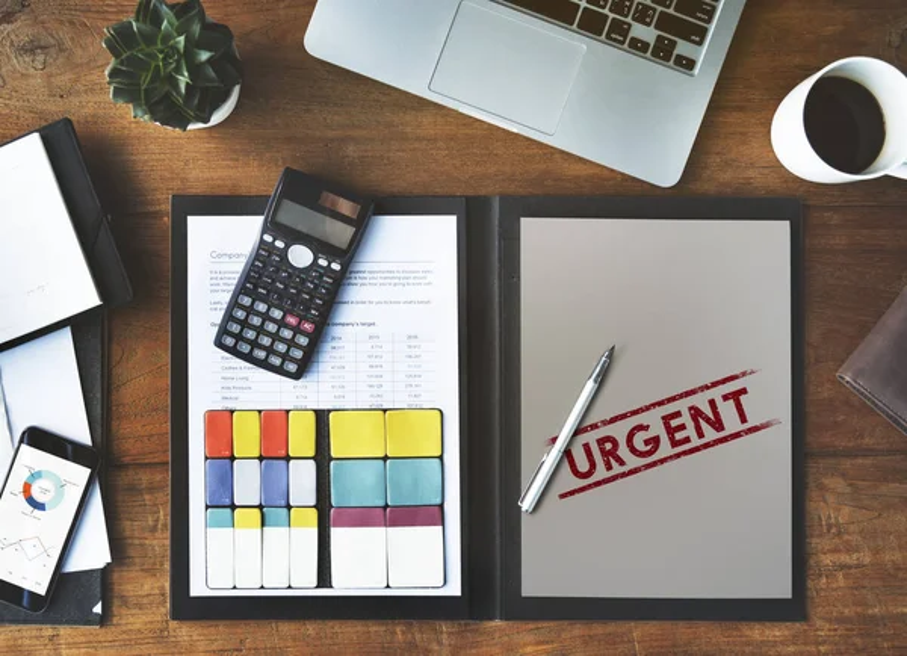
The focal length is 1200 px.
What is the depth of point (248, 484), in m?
0.924
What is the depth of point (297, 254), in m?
0.919
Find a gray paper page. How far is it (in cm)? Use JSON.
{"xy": [668, 404], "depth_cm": 92.6}
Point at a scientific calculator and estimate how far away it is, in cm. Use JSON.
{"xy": [294, 274], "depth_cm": 91.9}
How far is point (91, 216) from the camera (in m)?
0.919
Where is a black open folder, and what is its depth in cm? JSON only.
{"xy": [489, 428], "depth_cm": 93.3}
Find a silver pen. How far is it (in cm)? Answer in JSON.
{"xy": [564, 437], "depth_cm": 92.3}
